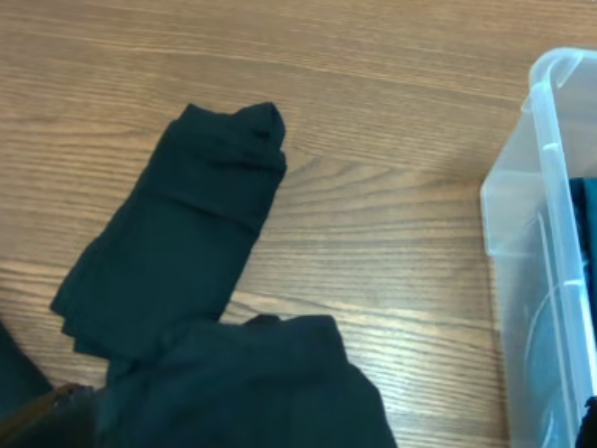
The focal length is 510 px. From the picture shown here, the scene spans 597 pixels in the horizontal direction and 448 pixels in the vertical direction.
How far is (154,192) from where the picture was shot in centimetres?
35.4

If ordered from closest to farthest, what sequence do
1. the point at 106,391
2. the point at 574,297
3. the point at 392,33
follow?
the point at 574,297, the point at 106,391, the point at 392,33

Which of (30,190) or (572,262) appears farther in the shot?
(30,190)

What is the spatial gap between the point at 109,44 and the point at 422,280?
336mm

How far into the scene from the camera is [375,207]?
0.404 metres

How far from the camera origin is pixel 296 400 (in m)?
0.307

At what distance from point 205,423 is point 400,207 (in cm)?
21.7

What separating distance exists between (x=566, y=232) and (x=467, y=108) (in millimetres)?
221

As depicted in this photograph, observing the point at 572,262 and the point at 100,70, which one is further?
the point at 100,70

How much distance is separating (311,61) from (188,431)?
32.3 cm

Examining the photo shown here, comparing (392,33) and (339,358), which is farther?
(392,33)

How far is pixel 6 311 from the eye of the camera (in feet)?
1.178

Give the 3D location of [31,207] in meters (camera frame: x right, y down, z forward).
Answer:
(-0.198, -0.012, 0.391)

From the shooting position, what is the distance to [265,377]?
31.4cm

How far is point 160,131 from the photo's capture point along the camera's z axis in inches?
16.64

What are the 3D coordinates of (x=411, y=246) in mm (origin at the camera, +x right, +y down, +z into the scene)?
(89, 18, 392)

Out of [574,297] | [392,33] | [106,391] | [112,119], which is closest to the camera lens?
[574,297]

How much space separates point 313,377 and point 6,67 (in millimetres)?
361

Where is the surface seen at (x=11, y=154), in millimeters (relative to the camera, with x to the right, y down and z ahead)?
(-221, -53, 408)

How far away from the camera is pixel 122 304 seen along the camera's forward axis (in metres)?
0.328

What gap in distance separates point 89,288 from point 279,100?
0.217 metres

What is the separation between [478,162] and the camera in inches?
16.78

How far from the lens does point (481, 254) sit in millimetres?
392
